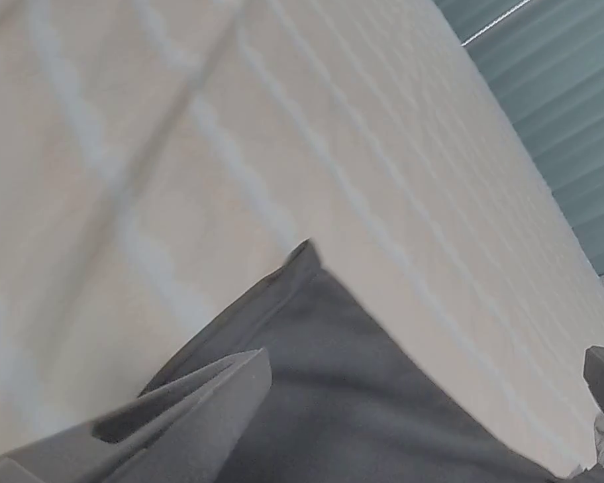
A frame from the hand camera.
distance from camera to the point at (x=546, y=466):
11.5 inches.
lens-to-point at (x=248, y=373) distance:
3.9 inches.
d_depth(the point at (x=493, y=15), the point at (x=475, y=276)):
25.7 inches.
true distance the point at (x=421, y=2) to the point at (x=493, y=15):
21.1 inches.
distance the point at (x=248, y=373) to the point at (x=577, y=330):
28.8 inches.
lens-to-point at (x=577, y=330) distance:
21.5 inches.
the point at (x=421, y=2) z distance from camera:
29.7 inches.
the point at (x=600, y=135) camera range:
38.7 inches.
